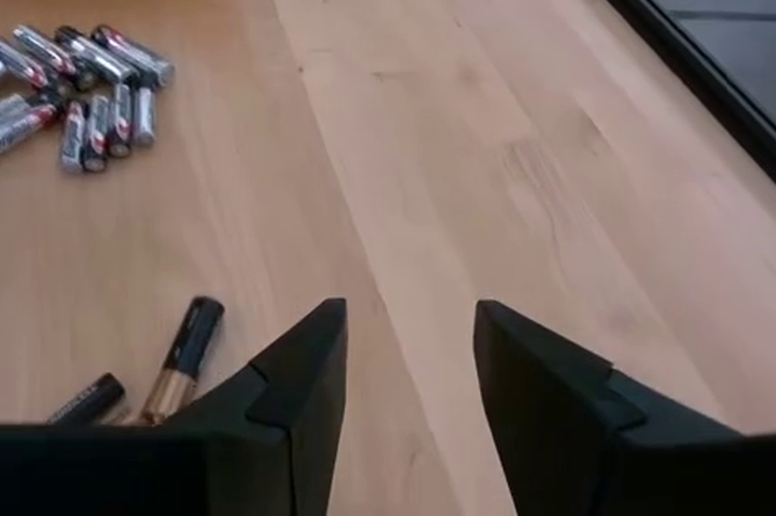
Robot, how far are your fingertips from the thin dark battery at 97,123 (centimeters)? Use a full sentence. The thin dark battery at 97,123 lies roughly 21.2 cm from the fingertips.
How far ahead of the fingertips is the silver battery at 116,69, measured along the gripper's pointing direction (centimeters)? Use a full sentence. Only counting the approach direction, the silver battery at 116,69 is forward of the fingertip plane by 18.9 cm.
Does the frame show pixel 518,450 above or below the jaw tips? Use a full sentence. In the frame, pixel 518,450 is below the jaw tips.
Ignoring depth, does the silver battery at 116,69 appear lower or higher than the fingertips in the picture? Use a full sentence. In the picture, the silver battery at 116,69 appears higher than the fingertips.
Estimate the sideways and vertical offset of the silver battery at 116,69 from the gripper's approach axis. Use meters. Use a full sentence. The alignment correction needed for the silver battery at 116,69 in the gripper's frame is 0.139 m left and 0.036 m up.
